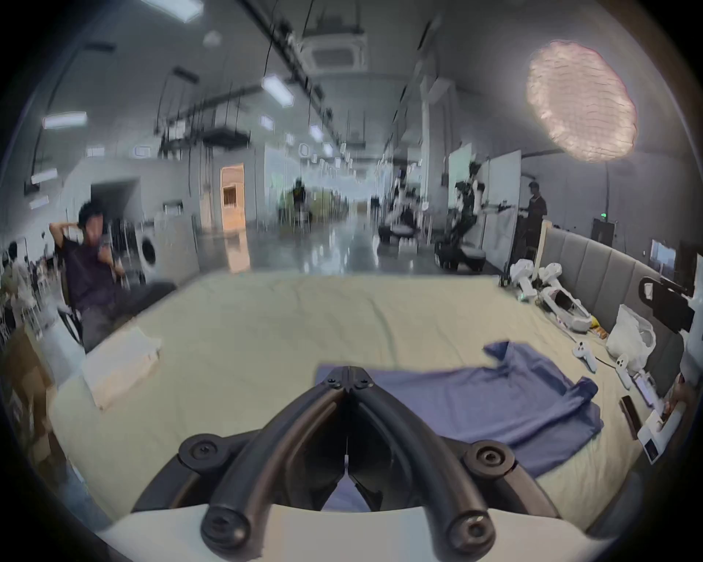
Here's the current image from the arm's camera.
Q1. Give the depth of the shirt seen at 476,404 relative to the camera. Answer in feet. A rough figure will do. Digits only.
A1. 1

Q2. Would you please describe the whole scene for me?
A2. A dark gripper reaches over a pale-covered, bed-like surface with a crumpled blue cloth on it, and white devices and a plastic bag lie along the right side. Beyond it is a large indoor hall with a shiny floor and ceiling lights. A person in dark clothing sits on the left, with other people and equipment farther back.

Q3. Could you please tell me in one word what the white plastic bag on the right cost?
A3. Unknown

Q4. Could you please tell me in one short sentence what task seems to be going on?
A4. The gripper seems to be handling or folding a piece of clothing or cloth on a bed-like surface.

